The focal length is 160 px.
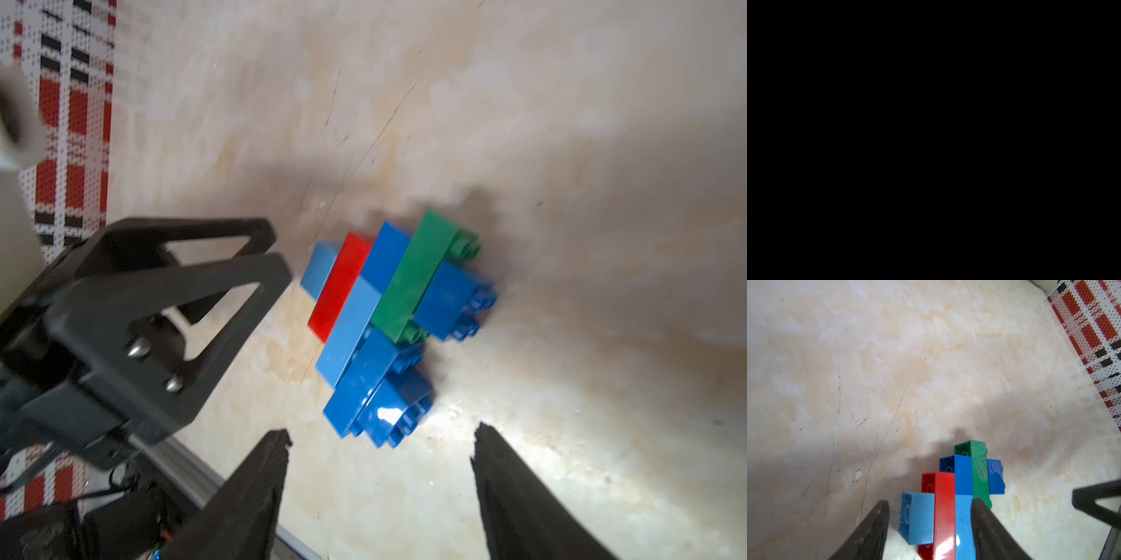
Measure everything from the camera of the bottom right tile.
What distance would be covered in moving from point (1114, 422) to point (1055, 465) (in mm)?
333

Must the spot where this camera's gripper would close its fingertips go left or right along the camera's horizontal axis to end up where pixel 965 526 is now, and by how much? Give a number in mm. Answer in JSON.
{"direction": "right", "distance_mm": 29}

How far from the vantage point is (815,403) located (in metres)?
0.13

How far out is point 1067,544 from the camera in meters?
0.22

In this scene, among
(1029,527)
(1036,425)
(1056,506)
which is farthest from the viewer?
(1036,425)

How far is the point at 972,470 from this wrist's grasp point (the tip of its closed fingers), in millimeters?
69

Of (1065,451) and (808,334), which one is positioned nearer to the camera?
(808,334)

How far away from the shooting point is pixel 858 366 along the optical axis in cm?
16.0

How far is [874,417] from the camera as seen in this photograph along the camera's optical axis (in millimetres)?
153

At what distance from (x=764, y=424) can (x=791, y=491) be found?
5.2cm

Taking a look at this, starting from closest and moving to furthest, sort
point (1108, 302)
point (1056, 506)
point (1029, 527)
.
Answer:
1. point (1029, 527)
2. point (1056, 506)
3. point (1108, 302)

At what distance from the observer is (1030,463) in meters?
0.24

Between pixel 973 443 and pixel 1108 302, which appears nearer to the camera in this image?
pixel 973 443

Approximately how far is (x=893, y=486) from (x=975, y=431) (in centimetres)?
11.9

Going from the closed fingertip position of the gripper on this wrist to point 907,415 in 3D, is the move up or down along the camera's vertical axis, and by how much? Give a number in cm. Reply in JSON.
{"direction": "up", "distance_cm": 5.4}

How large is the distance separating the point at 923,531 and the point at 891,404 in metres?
0.11

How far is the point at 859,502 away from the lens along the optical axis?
0.423ft

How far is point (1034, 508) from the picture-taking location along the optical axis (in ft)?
0.70

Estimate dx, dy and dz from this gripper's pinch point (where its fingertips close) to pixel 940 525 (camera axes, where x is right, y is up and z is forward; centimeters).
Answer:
(0.8, -2.7, 2.8)

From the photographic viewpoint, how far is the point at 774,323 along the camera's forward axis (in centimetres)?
13.7

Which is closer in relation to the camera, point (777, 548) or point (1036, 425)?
point (777, 548)

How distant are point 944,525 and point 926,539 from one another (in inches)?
0.66

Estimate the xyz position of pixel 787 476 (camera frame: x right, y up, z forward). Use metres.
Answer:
(-0.108, -0.039, 0.113)

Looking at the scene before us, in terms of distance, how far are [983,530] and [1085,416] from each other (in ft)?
1.41

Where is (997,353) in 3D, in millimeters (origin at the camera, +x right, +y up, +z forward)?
(110, 109, 278)

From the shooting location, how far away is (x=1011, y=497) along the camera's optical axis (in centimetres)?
20.2

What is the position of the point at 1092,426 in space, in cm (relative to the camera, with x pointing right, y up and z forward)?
(35.2, -1.4, 36.2)
